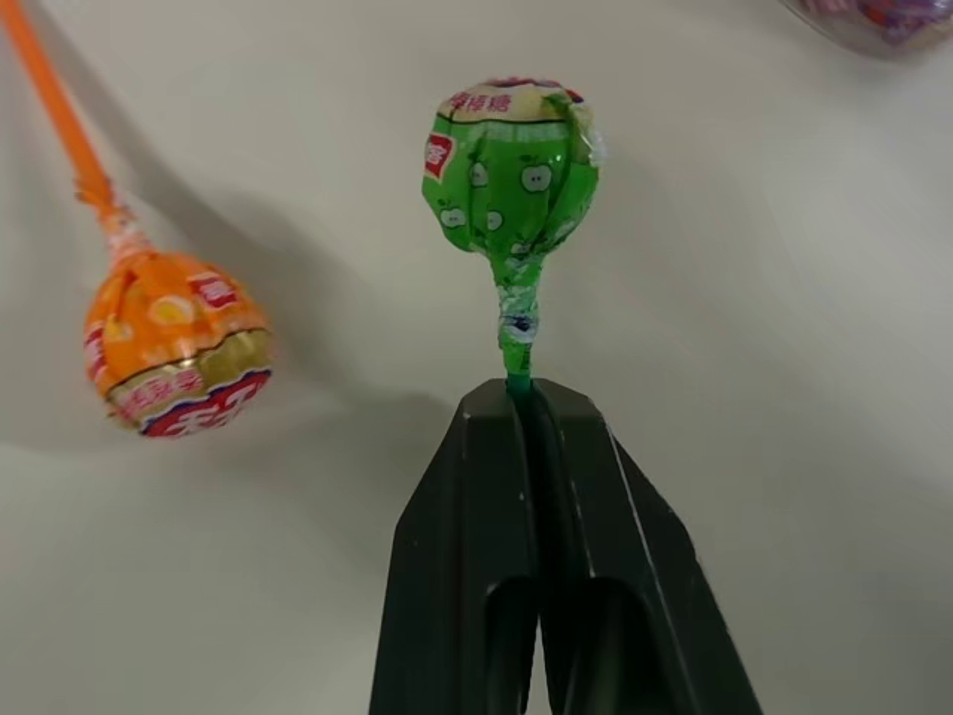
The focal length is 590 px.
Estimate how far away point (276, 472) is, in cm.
9.9
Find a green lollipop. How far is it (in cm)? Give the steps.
Position in the image: (510, 167)
Edges: (422, 189), (564, 241)
Apparent size = √((564 - 422)² + (241 - 189)²) = 151 px
True size ≈ 2.3 cm
Depth = focal length × true size / apparent size = 590 × 2.3 / 151 = 9.0 cm
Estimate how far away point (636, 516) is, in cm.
6.5
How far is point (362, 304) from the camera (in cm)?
11.1
